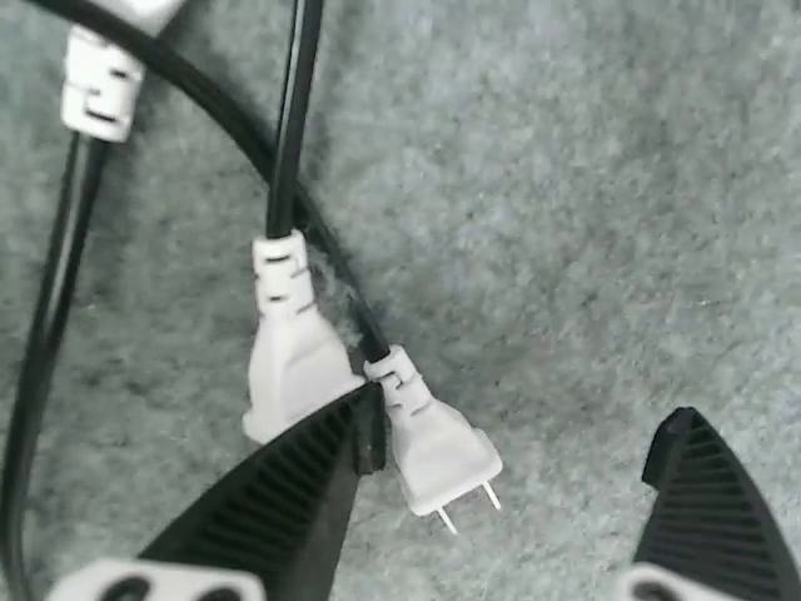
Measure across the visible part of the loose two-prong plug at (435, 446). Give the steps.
Physical size ≈ 3.8 cm
Edges: (385, 358), (462, 494)
Apparent size = √((462 - 385)² + (494 - 358)²) = 156 px
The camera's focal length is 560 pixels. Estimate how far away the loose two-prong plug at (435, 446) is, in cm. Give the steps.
Depth = focal length · physical size / apparent size = 560 · 3.8 / 156 = 13.6 cm
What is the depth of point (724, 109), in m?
0.132
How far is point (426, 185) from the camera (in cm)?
12.1
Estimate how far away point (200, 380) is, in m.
0.126
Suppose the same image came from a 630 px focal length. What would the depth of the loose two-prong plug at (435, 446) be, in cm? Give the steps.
Depth = focal length · physical size / apparent size = 630 · 3.8 / 156 = 15.3 cm
